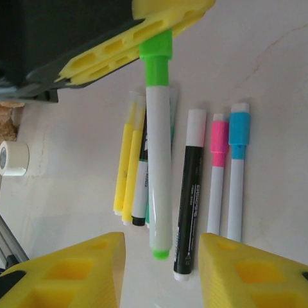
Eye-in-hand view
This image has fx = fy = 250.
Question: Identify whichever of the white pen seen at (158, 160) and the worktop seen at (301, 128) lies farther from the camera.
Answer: The worktop

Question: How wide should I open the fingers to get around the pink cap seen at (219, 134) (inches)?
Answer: About 0.5 in

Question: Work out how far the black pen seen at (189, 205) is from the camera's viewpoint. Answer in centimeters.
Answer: About 20.8 cm

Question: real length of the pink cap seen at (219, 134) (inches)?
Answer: About 1.6 in

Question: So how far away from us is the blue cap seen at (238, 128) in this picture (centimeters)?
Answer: About 18.5 cm

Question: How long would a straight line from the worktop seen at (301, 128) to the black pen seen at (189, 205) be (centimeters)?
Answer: About 10.0 cm

